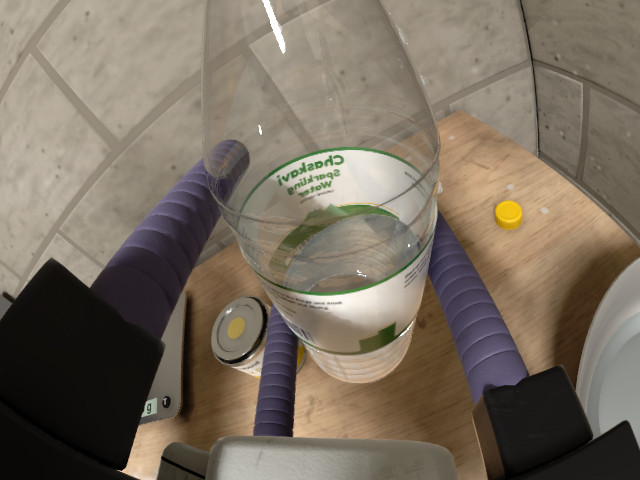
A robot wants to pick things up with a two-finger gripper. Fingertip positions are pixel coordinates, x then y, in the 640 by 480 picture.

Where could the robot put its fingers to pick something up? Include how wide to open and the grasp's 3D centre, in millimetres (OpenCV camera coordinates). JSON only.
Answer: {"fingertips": [[485, 217], [532, 218]], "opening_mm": 53, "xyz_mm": [199, -24, 262]}

